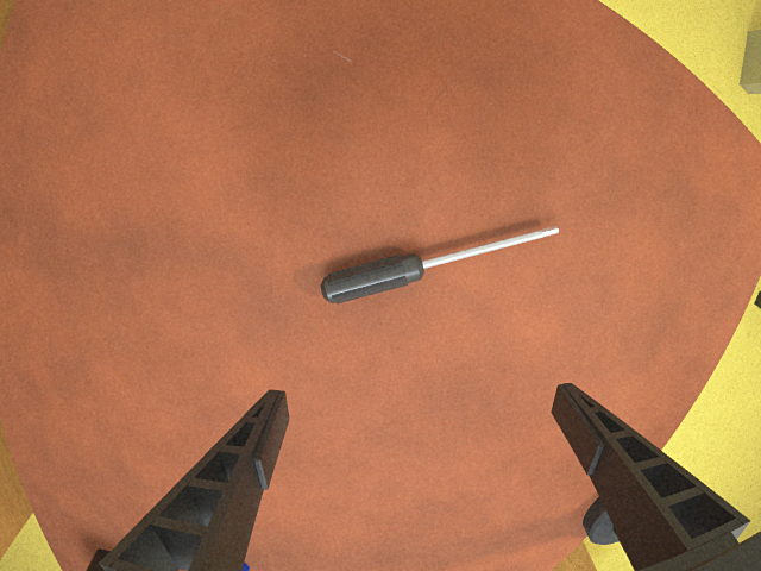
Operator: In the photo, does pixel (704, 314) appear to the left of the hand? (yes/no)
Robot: No.
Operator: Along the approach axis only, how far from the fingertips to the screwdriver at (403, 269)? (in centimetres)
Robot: 8
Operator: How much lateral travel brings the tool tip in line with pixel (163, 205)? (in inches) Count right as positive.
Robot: -5
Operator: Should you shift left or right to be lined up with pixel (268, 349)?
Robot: left
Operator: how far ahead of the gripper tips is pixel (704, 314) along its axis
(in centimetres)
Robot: 10
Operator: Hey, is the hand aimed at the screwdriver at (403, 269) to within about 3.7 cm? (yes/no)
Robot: Yes.
